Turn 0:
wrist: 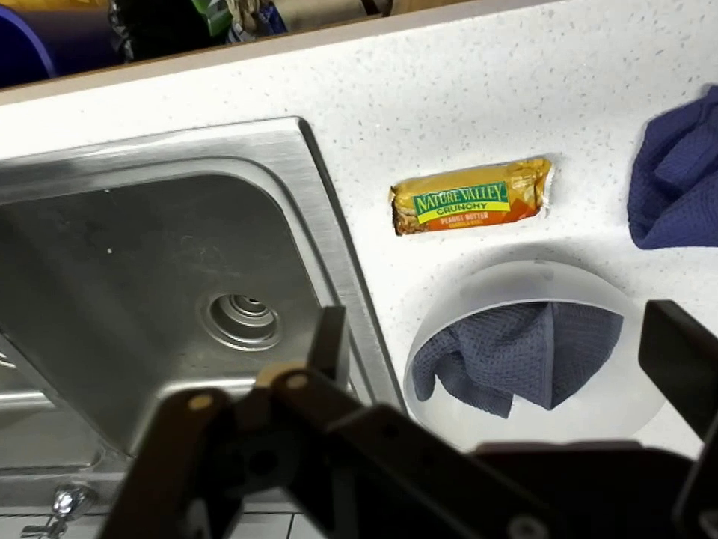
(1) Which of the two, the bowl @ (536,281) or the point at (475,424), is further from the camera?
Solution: the point at (475,424)
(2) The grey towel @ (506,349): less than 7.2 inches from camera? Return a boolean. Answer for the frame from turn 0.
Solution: false
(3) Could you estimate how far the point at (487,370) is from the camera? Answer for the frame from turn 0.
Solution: 16.6 inches
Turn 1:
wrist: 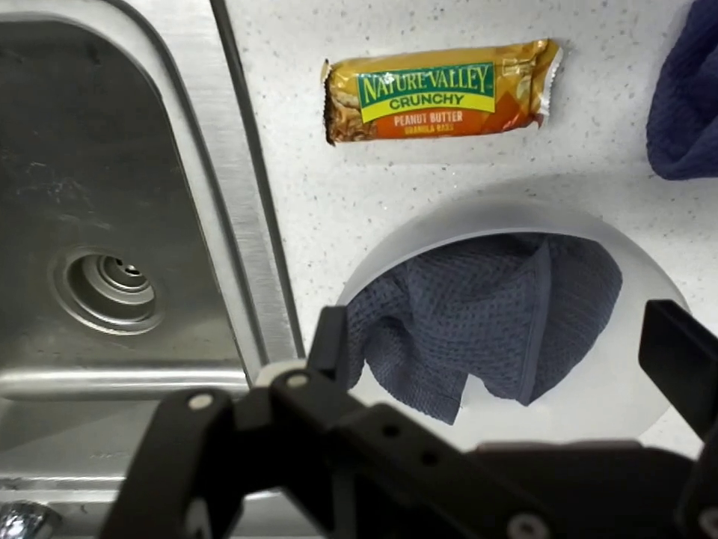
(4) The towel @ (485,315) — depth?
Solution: 11.1 inches
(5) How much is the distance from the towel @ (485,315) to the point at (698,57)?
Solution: 6.5 inches
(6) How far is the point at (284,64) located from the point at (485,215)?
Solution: 5.3 inches
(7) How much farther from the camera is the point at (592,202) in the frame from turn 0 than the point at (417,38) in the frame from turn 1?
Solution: 4.6 inches
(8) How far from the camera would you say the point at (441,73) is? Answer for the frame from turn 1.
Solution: 10.8 inches
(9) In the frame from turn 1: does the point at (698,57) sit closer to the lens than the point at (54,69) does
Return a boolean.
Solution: true
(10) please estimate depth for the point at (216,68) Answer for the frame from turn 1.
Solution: 11.6 inches
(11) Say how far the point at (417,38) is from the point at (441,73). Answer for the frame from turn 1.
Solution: 0.9 inches
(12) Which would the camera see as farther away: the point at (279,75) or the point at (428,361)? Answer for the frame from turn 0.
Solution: the point at (428,361)
